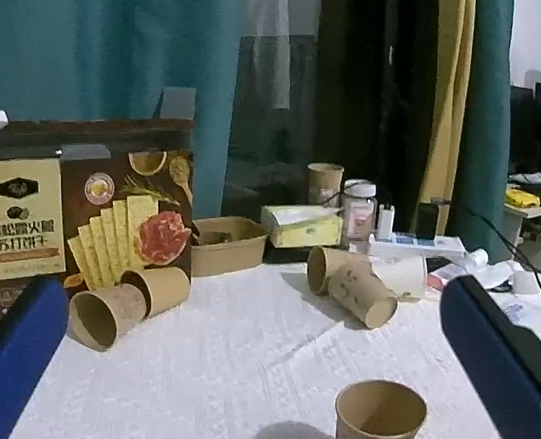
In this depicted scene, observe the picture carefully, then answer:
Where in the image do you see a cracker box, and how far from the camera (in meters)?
(74, 218), 0.537 meters

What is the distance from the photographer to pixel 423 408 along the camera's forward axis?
0.328 meters

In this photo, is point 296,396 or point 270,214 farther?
point 270,214

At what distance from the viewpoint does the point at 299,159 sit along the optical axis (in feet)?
5.249

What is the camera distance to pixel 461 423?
0.411 meters

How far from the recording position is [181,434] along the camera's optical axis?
0.391 metres

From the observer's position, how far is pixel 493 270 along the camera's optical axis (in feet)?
2.423

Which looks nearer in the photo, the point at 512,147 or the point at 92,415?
the point at 92,415

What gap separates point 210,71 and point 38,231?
374 mm

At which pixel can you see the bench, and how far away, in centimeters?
(186, 416), 41.7 centimeters

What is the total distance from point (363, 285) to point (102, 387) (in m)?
0.362

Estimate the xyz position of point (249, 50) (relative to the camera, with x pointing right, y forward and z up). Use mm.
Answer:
(-73, 1479, 592)

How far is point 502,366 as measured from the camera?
84mm

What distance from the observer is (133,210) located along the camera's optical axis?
592mm

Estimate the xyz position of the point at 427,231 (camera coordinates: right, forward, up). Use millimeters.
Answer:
(315, 859, -32)

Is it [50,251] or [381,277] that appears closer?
[50,251]

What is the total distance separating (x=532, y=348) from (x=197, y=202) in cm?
73.8

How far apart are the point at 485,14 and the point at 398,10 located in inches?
11.58

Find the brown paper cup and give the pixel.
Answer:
(377, 435)

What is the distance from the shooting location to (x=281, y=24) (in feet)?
4.949
